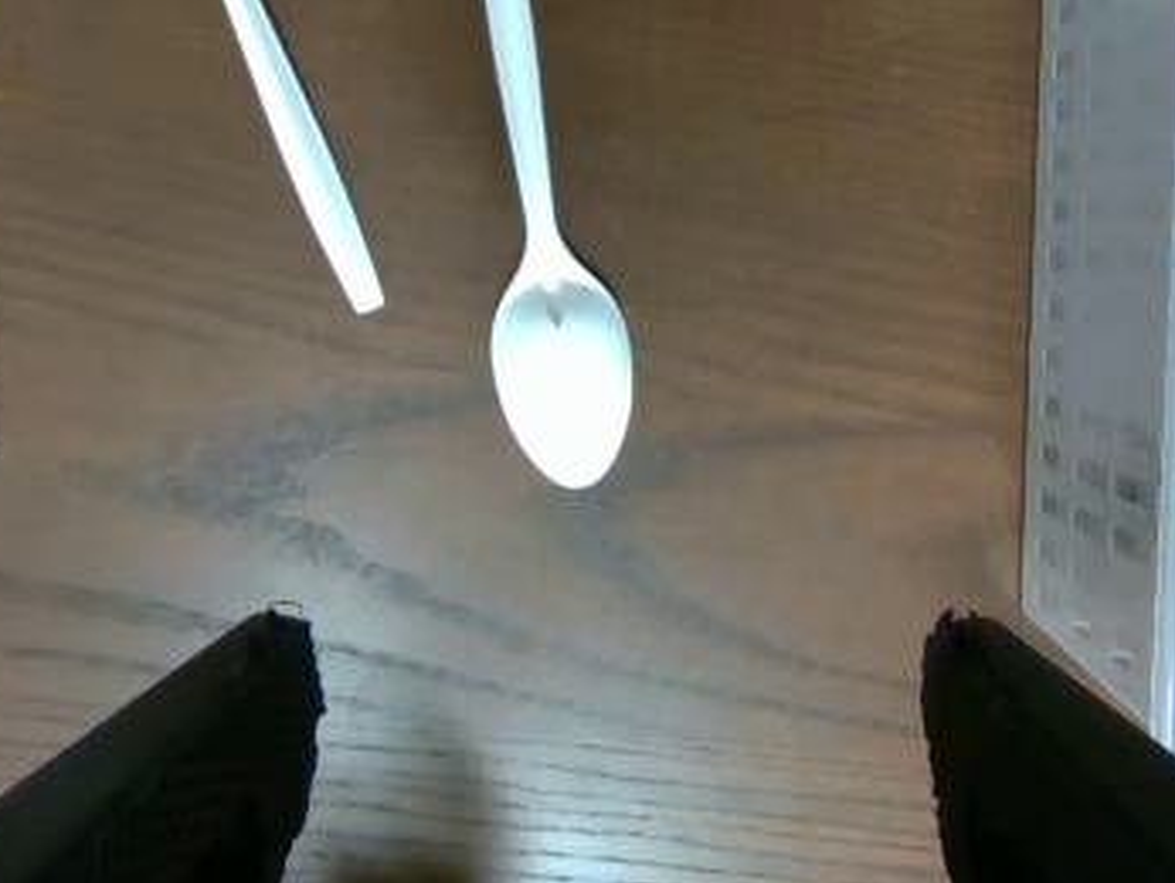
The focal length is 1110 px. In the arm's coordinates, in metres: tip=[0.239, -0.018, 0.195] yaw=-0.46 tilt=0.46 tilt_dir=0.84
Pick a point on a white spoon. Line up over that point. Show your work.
White spoon: pixel (558, 344)
Going straight down, the gripper lands at: (503, 396)
Offset right in the image ≈ 0.014 m
Offset up in the image ≈ 0.014 m
Image right, in the arm's axes = (cos(yaw), sin(yaw)) = (cos(-0.46), sin(-0.46)) = (0.896, -0.444)
Image up, in the arm's axes = (-sin(yaw), cos(yaw)) = (0.444, 0.896)
Move = offset right * image right + offset up * image up = 0.014 * (0.896, -0.444) + 0.014 * (0.444, 0.896) = (0.019, 0.006) m
Goal = tip + move = (0.239, -0.018) + (0.019, 0.006) = (0.258, -0.012) m
Length of the move = sqrt(0.019^2 + 0.006^2) = 0.01992 m
Lined up already (within 0.02 m)? 0.01992 < 0.02, so yes
